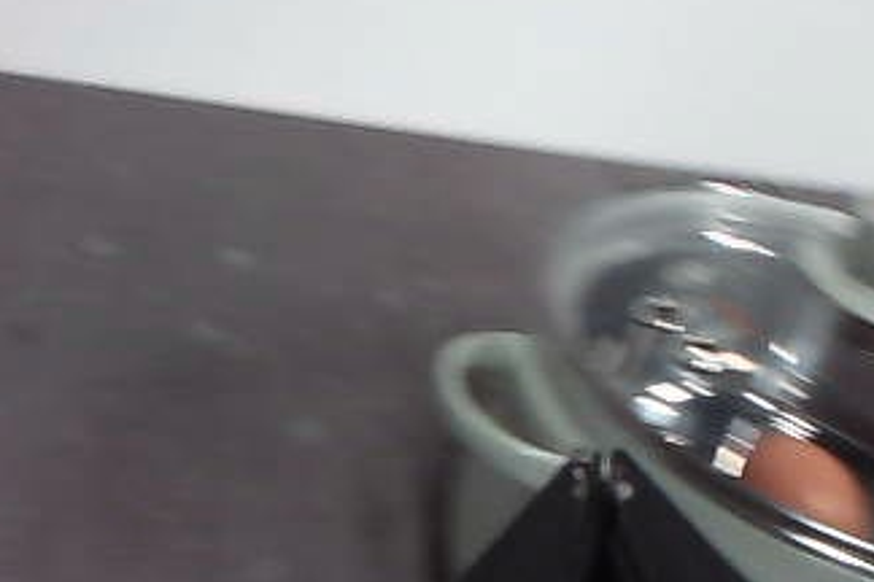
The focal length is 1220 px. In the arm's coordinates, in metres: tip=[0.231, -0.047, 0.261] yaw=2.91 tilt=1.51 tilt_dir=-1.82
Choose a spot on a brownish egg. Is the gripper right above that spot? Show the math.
Brownish egg: at (818, 480)
Going straight down, the gripper lands: below the image
Gap right in the image: about 0.130 m
Gap up in the image: about 0.282 m
Image right, in the arm's axes = (cos(yaw), sin(yaw)) = (cos(2.91), sin(2.91)) = (-0.973, 0.230)
Image up, in the arm's axes = (-sin(yaw), cos(yaw)) = (-0.230, -0.973)
Move = gap right * image right + gap up * image up = 0.130 * (-0.973, 0.230) + 0.282 * (-0.230, -0.973) = (-0.191, -0.244) m
Target = tip + move = (0.231, -0.047) + (-0.191, -0.244) = (0.040, -0.291) m
Distance to move = sqrt((-0.191)^2 + (-0.244)^2) = 0.310 m
Lined up (within 0.02 m)? 0.310 >= 0.02, so no
